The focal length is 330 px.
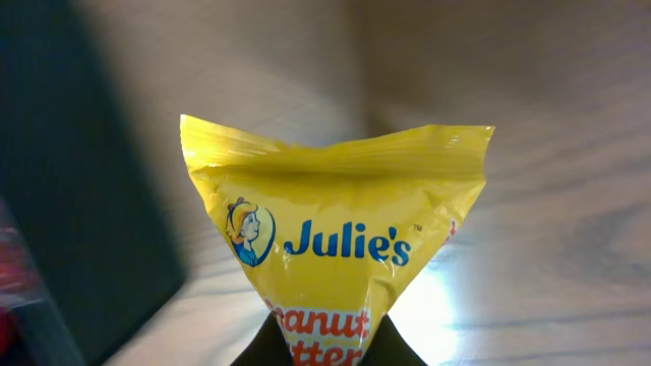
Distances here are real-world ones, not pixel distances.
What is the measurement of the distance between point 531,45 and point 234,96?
0.133m

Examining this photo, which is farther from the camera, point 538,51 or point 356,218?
point 538,51

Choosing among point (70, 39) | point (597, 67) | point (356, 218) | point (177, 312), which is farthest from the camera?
point (177, 312)

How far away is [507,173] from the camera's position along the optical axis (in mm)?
149

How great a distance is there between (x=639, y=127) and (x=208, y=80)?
0.191 metres

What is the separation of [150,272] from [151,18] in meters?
0.131

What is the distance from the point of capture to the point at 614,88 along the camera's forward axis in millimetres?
132

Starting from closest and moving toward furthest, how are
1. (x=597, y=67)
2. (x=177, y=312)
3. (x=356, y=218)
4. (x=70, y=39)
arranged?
(x=356, y=218)
(x=597, y=67)
(x=70, y=39)
(x=177, y=312)

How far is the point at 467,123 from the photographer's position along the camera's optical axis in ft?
0.479

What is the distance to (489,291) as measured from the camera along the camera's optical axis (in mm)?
166

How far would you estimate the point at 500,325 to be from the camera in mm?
170

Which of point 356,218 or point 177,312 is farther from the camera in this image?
point 177,312

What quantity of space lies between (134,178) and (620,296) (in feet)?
0.828

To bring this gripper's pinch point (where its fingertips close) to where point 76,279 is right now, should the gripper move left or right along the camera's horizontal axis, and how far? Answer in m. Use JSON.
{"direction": "left", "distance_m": 0.105}

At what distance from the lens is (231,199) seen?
0.079 meters

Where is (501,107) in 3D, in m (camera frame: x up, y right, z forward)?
(0.032, 0.077, 0.142)

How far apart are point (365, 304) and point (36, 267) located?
0.136m

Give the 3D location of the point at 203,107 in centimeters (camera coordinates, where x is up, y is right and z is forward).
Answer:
(3.8, -6.1, 16.9)

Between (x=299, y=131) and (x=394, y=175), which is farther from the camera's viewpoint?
(x=299, y=131)

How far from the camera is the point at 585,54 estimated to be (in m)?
0.130

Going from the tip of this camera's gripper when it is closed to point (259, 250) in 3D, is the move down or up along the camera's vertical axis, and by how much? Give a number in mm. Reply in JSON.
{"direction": "up", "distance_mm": 20}

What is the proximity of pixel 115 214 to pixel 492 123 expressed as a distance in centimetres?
18.6

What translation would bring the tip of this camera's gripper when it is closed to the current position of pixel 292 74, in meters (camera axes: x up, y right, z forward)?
(0.085, -0.014, 0.061)

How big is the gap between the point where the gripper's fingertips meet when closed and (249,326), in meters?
0.129

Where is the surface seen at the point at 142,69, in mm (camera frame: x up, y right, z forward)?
(58, -93, 170)

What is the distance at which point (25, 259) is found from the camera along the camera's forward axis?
126 mm

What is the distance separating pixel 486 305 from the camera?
0.168 metres
